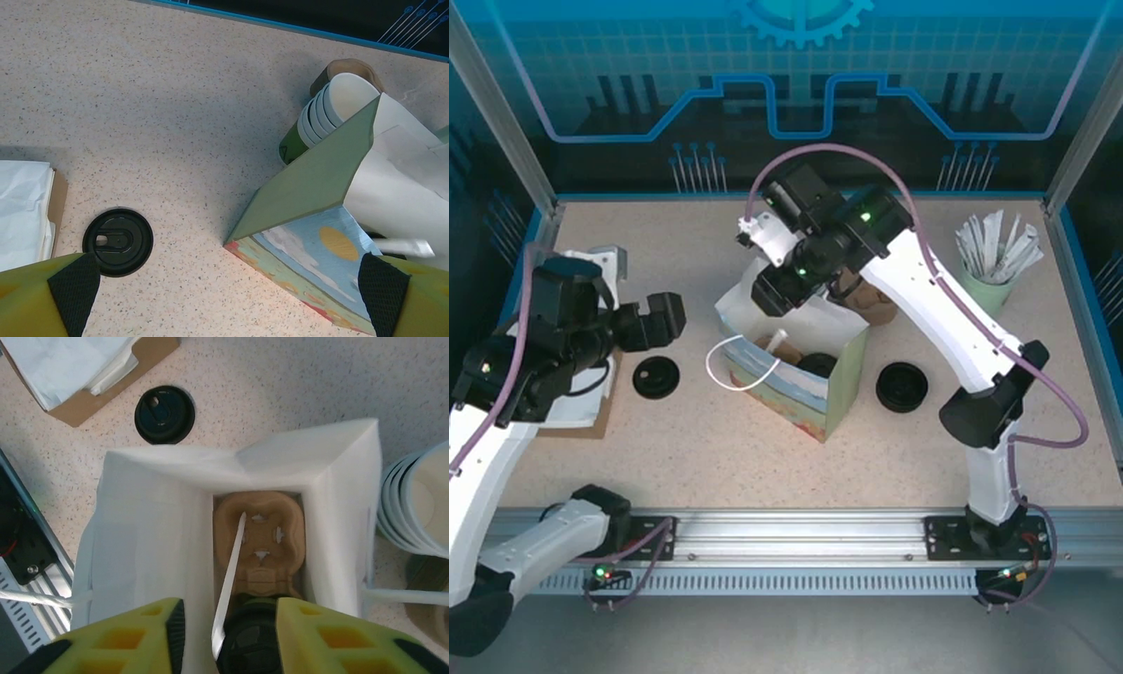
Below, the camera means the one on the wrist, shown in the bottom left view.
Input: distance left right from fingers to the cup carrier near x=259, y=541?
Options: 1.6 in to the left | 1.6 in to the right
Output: 1.6 in to the right
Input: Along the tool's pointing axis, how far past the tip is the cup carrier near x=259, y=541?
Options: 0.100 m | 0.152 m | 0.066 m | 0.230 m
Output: 0.230 m
